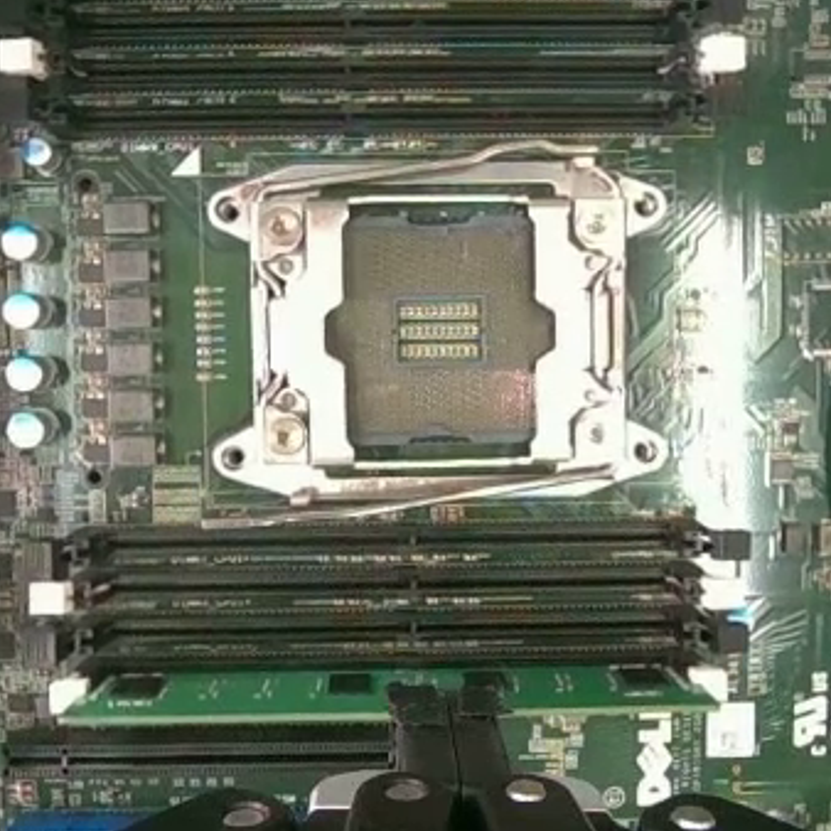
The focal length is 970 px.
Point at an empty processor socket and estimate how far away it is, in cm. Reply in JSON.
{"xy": [441, 325], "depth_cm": 22.1}
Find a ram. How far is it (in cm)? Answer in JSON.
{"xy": [237, 687], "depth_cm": 21.5}
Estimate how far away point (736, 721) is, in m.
0.232
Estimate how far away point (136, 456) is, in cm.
22.2
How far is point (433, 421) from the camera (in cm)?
22.2
